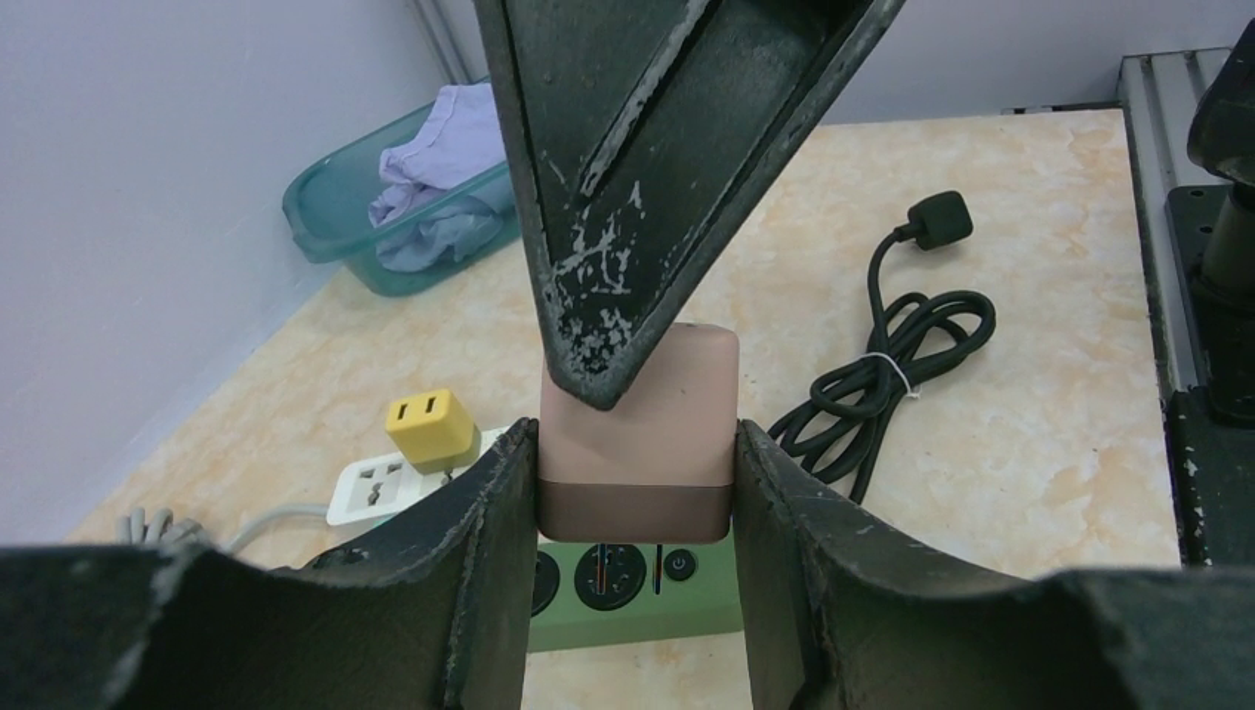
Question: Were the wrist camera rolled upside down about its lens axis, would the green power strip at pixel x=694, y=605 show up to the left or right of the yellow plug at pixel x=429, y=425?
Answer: left

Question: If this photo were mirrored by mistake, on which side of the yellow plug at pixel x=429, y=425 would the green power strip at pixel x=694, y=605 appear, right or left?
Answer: left

